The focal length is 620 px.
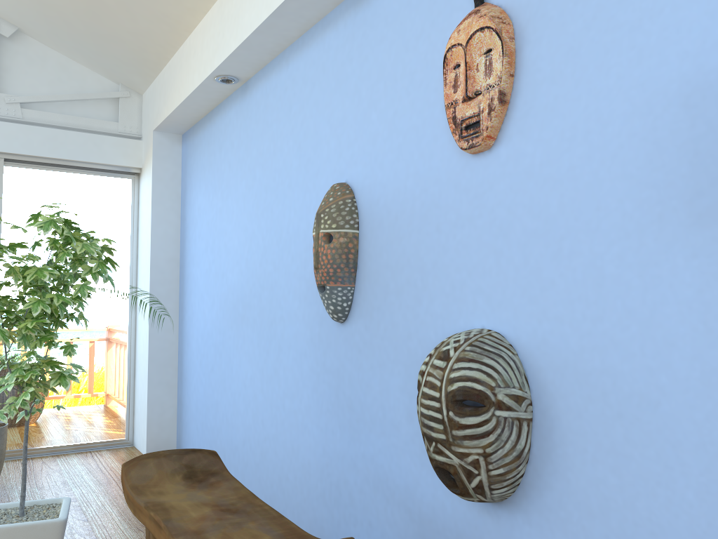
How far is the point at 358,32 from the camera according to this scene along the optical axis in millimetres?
2342

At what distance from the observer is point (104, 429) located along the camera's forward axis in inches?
173

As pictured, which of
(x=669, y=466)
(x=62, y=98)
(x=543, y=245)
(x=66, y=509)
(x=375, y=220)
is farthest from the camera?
(x=62, y=98)

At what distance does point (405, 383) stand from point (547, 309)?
643mm

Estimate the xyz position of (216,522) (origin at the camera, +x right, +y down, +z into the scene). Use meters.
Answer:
(-0.37, 0.66, 1.62)

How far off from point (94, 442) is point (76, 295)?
238cm

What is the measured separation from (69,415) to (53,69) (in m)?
2.41

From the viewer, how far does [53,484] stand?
3.49 metres

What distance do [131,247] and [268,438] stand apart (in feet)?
7.38

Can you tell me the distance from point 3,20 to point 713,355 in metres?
4.61

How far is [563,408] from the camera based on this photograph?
4.84 ft

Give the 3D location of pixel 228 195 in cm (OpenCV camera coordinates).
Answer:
(-73, -42, 351)

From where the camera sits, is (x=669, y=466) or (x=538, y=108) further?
(x=538, y=108)

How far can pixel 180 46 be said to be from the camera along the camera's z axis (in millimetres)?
3725

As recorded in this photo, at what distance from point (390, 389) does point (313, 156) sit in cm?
107

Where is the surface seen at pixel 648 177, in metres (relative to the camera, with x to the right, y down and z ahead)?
(0.61, -0.19, 1.31)

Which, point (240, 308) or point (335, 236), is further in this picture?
point (240, 308)

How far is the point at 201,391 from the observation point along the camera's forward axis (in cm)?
381

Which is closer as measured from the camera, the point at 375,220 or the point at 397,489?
the point at 397,489

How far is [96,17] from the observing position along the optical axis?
3.71 metres

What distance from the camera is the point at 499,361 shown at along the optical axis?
5.15 ft

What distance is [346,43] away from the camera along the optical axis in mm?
2420

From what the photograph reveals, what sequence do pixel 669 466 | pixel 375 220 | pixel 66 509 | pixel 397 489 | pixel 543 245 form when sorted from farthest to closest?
pixel 66 509 > pixel 375 220 > pixel 397 489 > pixel 543 245 > pixel 669 466
